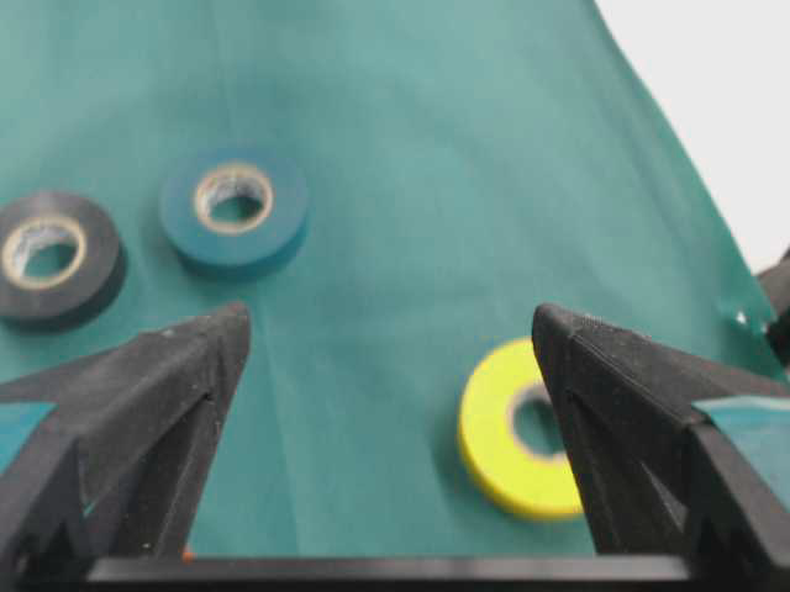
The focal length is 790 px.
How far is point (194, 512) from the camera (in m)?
0.136
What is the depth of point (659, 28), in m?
0.483
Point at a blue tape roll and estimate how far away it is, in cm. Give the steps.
Location: (251, 247)
Endpoints: (159, 212), (306, 212)
Span in pixels = 306 − 159 = 147 px
True span ≈ 7.1 cm
Depth = focal length × true span / span in pixels = 790 × 7.1 / 147 = 38.2 cm
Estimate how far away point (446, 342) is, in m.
0.376
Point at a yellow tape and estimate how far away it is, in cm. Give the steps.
Location: (531, 484)
Endpoints: (484, 359), (533, 517)
Span in pixels = √((533 − 484)² + (517 − 359)²) = 165 px
True span ≈ 7.0 cm
Depth = focal length × true span / span in pixels = 790 × 7.0 / 165 = 33.5 cm
